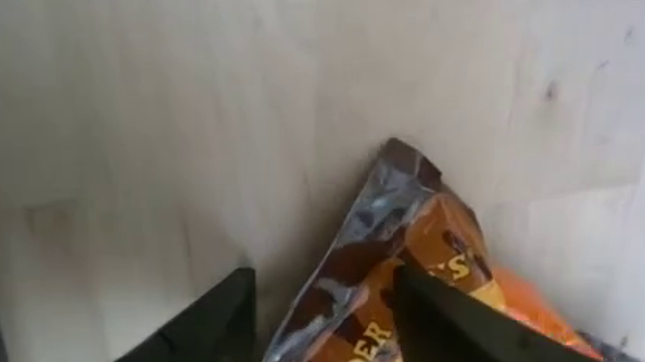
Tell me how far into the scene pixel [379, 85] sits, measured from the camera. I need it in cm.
10.3 cm
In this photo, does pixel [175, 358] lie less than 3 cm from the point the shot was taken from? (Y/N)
N
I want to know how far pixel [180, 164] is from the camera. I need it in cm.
8.9 cm
